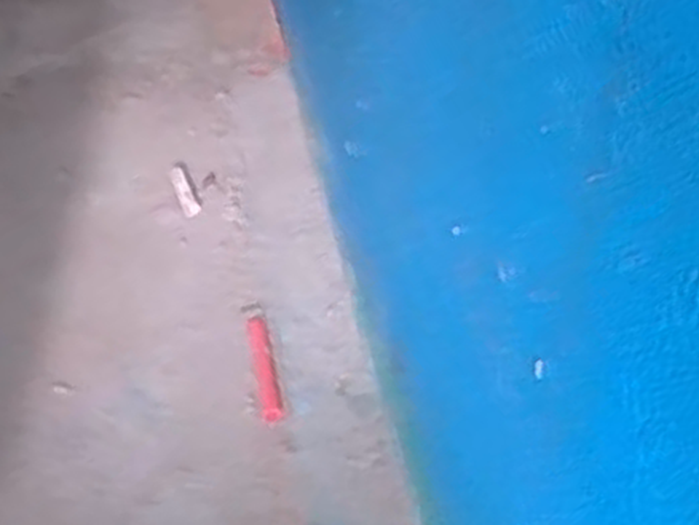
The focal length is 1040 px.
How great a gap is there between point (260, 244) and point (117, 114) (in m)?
0.389

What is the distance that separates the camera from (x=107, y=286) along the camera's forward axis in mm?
1253

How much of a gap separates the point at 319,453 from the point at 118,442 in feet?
0.682

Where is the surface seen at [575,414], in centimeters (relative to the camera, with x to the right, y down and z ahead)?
(10.8, 7.2, 49.9)

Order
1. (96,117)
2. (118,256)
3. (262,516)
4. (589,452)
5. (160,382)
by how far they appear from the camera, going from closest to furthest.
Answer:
(589,452)
(262,516)
(160,382)
(118,256)
(96,117)

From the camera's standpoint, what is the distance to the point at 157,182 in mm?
1375

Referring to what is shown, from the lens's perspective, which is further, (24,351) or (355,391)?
(24,351)

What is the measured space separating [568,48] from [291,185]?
2.836ft

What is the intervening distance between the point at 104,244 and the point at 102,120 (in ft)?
0.902

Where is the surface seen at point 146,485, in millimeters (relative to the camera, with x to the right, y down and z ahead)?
(-196, 215, 1017)

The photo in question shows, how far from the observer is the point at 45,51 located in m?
1.565

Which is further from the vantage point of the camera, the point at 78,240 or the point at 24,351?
the point at 78,240

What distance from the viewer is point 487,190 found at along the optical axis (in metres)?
0.591

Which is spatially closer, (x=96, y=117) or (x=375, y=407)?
(x=375, y=407)

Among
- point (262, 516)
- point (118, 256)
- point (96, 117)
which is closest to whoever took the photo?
point (262, 516)

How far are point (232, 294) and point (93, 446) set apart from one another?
0.826 feet

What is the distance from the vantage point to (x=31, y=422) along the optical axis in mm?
1096

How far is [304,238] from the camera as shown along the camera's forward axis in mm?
1227

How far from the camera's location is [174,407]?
1.097 m

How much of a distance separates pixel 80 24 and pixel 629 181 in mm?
1401

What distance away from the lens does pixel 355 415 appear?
1042 millimetres

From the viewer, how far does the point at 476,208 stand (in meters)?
0.617

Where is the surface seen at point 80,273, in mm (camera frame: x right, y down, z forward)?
(-324, 13, 1270)
